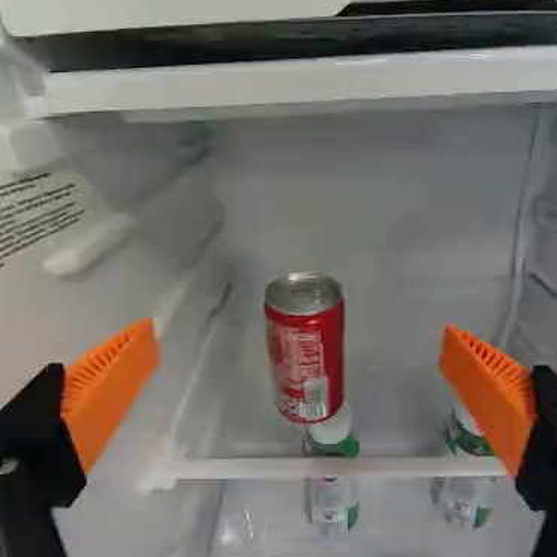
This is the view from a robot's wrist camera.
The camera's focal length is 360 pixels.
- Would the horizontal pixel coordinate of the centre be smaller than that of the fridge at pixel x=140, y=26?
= no
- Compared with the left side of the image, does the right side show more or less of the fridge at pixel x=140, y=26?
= less
